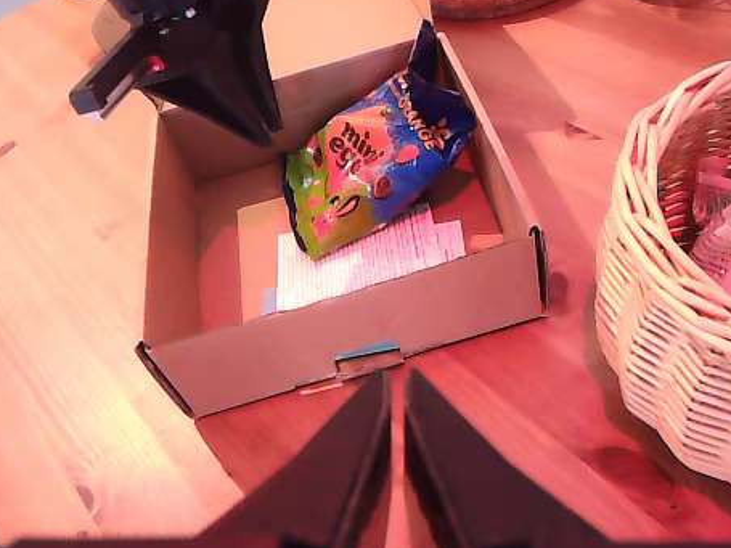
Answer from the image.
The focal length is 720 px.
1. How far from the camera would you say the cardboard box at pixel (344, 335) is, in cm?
35.8 centimetres.
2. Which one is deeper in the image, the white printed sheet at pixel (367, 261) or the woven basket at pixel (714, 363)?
The white printed sheet.
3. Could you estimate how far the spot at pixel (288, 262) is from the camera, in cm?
45.1 centimetres.
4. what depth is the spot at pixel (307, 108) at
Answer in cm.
49.9 centimetres.
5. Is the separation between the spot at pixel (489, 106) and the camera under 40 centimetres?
No.
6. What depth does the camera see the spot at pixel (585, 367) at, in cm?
36.0 centimetres.
